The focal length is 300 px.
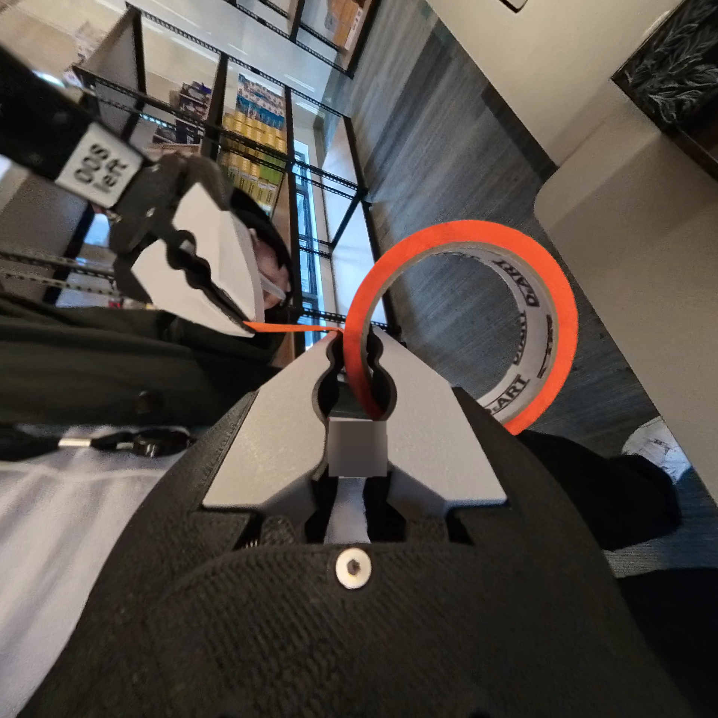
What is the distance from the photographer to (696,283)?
193 mm

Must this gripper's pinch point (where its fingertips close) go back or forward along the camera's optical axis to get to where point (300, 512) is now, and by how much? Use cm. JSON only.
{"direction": "back", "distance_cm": 8.2}

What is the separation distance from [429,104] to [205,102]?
1.591 meters

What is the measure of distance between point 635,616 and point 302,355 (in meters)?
0.487

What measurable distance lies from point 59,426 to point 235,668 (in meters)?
0.279

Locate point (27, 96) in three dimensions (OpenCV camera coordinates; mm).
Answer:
(-155, -123, 141)

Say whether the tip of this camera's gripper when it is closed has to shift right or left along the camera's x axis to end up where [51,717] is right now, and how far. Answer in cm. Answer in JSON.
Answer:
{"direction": "left", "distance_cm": 3.8}

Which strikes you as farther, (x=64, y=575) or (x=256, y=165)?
(x=256, y=165)

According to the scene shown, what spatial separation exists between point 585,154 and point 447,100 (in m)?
1.902

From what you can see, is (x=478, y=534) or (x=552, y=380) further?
(x=552, y=380)

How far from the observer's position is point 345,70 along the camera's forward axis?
2992mm

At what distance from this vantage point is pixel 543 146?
0.342m

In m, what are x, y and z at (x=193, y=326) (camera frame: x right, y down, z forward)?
(-0.170, -0.034, 0.309)

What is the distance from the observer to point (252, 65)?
3.328m

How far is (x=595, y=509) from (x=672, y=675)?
222 millimetres

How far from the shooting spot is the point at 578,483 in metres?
0.495

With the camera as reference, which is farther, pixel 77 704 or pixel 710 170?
pixel 710 170

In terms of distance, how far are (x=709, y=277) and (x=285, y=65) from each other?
4647 millimetres

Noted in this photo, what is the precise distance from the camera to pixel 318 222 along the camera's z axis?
301.7cm

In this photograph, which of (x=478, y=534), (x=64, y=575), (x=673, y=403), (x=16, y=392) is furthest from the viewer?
(x=16, y=392)

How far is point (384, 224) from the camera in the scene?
2120 mm

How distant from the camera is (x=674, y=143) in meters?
0.210

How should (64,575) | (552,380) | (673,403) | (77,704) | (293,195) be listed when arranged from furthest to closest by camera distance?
(293,195)
(673,403)
(64,575)
(552,380)
(77,704)

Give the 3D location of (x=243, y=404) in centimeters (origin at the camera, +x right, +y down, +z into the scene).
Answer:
(-3.5, 1.4, 9.1)

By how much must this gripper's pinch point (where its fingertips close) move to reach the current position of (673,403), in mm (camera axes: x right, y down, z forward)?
(205, 42, 42)

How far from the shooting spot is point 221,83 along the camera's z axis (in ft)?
7.368

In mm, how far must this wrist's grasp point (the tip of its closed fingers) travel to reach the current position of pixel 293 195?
2106
